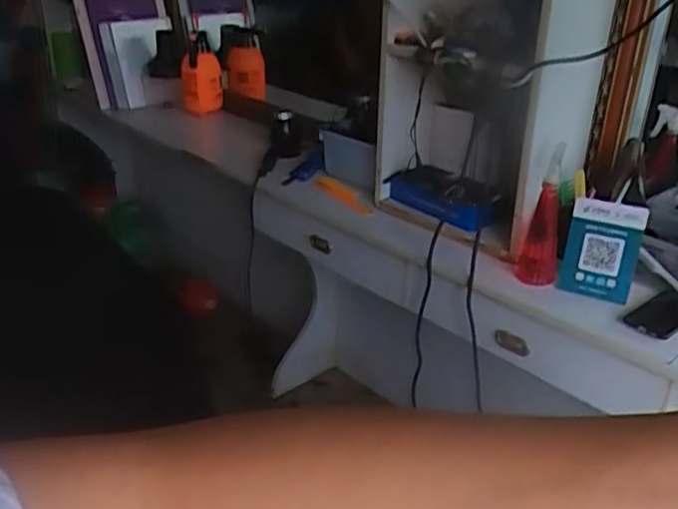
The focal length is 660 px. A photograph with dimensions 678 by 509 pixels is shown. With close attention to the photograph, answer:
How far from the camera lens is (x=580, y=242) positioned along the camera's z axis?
116.6 centimetres

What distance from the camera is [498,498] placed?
0.684ft

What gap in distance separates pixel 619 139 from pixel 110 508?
4.349 feet

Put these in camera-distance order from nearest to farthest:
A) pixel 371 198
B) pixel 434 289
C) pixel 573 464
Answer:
1. pixel 573 464
2. pixel 434 289
3. pixel 371 198

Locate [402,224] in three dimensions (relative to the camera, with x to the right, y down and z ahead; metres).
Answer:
(0.135, -0.065, 1.411)

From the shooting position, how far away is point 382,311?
5.428 ft

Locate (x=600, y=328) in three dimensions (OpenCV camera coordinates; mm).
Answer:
(457, 130, 1151)

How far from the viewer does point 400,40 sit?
1407 millimetres

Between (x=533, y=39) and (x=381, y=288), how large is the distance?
713 millimetres

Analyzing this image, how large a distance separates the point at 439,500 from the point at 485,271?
105.3cm

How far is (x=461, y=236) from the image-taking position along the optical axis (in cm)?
123.5

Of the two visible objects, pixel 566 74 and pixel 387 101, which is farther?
pixel 387 101

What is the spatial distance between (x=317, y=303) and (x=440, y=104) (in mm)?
678

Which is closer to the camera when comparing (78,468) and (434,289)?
(78,468)

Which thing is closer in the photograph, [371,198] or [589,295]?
[589,295]

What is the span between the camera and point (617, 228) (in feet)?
3.713

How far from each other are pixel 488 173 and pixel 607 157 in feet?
0.783

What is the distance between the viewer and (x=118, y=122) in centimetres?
210.3

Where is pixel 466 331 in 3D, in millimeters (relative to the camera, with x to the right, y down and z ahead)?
(252, 153, 1308)

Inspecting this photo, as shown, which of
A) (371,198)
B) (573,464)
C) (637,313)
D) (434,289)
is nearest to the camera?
(573,464)

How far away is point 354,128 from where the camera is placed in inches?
65.37

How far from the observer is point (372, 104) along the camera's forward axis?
5.321 ft

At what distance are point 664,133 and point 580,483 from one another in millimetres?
1386
